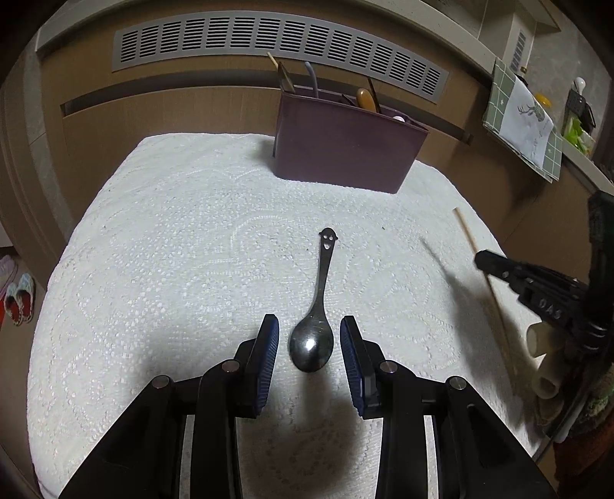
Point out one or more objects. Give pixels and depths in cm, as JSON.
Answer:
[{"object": "spoon", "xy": [313, 338], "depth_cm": 14.3}]

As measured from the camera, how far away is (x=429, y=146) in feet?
1.382

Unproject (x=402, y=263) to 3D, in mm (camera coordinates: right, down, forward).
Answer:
(93, 4, 221)

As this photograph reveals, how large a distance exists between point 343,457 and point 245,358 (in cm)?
9.1

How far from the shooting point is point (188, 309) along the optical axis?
145 millimetres

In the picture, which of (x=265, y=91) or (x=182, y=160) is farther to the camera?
(x=265, y=91)

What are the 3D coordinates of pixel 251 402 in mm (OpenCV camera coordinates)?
(-18, 47, 66)

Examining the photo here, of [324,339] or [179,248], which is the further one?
[179,248]

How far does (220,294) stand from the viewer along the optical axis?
15.9 centimetres

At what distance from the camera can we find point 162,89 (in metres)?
0.253

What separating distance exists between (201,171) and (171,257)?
0.452 feet

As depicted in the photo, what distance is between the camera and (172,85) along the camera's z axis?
25.5 centimetres

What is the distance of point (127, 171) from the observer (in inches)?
9.09

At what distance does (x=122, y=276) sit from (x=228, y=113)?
308mm

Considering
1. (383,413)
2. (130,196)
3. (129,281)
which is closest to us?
(383,413)

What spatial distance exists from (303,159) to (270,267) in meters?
0.145

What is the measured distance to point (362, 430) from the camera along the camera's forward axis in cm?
11.5

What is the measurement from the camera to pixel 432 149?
0.426 meters
